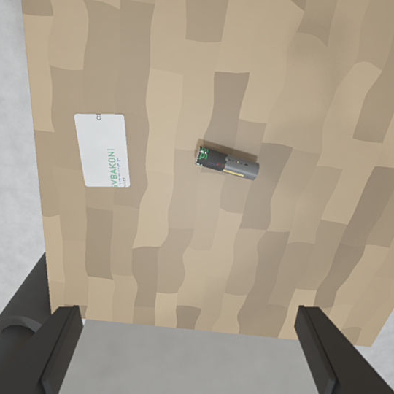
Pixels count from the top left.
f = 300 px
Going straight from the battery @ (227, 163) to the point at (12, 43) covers one hundred one centimetres.
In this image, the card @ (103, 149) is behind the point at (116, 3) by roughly six centimetres.
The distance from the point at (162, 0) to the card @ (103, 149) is sixteen centimetres.
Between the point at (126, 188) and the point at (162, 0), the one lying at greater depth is the point at (126, 188).
